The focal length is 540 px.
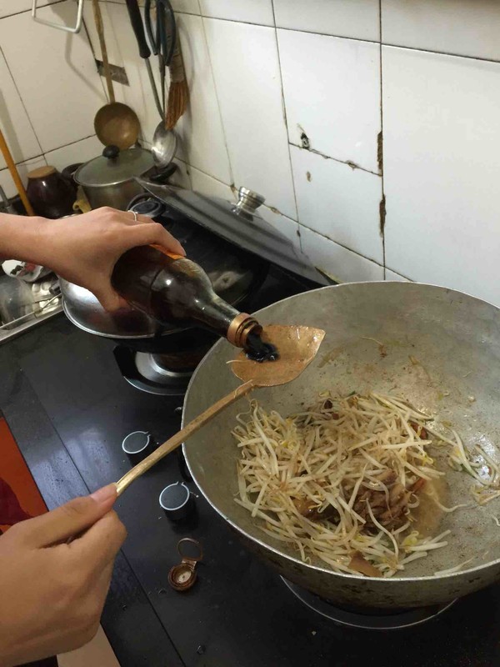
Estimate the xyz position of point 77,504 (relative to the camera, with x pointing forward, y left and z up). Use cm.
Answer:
(51, 16, -16)

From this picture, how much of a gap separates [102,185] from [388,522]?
0.99 meters

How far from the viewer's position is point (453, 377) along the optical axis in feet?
2.68

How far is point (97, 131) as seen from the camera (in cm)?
156

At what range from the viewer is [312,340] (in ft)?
2.26

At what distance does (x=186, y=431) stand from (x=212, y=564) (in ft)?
0.85

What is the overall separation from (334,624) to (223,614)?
140 mm

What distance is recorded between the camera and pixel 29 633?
476mm

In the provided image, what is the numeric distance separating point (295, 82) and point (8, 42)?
3.01 ft

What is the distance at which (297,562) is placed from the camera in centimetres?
50

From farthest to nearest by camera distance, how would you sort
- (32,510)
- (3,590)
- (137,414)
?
1. (32,510)
2. (137,414)
3. (3,590)

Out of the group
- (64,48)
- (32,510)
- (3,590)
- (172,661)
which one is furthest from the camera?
(64,48)

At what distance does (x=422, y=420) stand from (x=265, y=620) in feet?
1.18

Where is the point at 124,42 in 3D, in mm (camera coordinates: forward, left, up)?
(1354, 312, 724)

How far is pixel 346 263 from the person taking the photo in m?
1.01

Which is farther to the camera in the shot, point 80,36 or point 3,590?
point 80,36

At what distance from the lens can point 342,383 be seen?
892mm

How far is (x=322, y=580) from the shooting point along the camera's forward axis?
51 centimetres

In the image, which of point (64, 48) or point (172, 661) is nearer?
point (172, 661)

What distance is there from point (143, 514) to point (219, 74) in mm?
822

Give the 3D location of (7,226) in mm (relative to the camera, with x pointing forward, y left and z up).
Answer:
(763, 340, 150)

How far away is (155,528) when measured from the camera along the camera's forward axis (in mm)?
808

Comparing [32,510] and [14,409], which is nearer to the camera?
[14,409]
